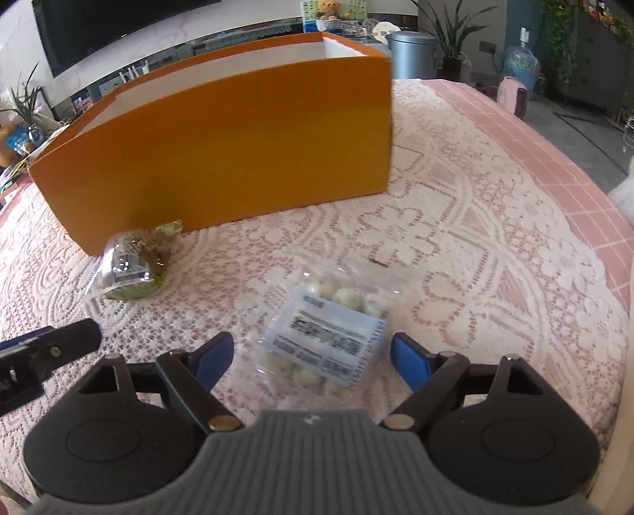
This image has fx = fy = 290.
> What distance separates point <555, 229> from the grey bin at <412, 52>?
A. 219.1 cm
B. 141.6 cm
B
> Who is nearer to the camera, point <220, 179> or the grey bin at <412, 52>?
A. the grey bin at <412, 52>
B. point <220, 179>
B
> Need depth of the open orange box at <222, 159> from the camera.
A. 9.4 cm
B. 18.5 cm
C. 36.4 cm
B
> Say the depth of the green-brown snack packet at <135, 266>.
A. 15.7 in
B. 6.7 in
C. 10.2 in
B
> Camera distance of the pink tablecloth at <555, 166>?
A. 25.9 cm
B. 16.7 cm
A
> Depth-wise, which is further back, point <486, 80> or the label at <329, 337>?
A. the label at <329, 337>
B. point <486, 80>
B
